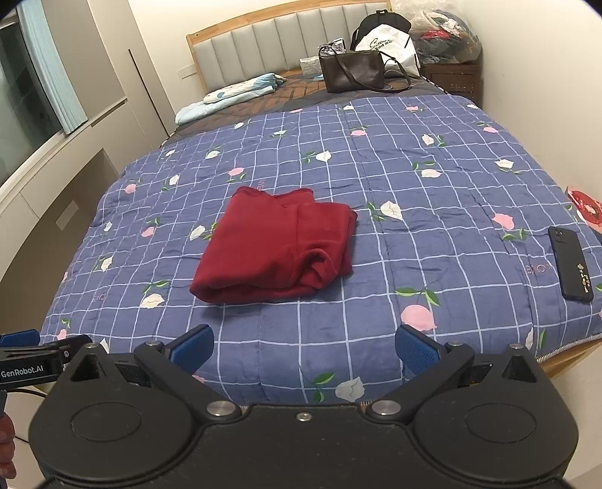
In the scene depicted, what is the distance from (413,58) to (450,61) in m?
0.681

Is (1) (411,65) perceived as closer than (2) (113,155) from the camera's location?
Yes

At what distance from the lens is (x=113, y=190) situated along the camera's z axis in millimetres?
886

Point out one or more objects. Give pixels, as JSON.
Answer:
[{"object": "dark phone", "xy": [570, 269]}]

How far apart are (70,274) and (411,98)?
136.1cm

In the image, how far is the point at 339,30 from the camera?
4.775 feet

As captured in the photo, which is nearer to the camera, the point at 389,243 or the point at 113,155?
the point at 389,243

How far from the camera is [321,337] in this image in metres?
0.396

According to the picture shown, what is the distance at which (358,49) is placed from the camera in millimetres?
1286

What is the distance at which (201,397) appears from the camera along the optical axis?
5.9 cm

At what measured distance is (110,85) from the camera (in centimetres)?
139.0

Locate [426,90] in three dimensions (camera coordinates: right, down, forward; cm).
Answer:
(55.8, -77.9, 103.4)

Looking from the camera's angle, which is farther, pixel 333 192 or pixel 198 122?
pixel 198 122

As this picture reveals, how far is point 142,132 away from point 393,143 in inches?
75.16

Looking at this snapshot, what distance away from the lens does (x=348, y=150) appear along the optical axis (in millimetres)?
722

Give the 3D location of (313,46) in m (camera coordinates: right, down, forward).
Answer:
(0.066, -1.489, 1.557)

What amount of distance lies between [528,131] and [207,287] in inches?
77.08

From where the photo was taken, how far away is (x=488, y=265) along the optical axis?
39.3cm
